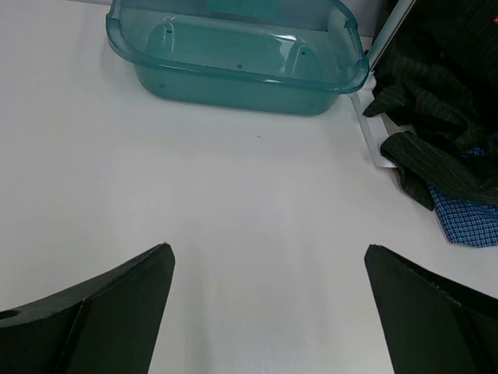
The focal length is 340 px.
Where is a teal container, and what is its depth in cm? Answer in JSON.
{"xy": [265, 55], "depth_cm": 58.6}
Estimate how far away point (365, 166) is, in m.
0.51
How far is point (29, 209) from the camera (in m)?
0.37
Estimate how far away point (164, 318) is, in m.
0.35
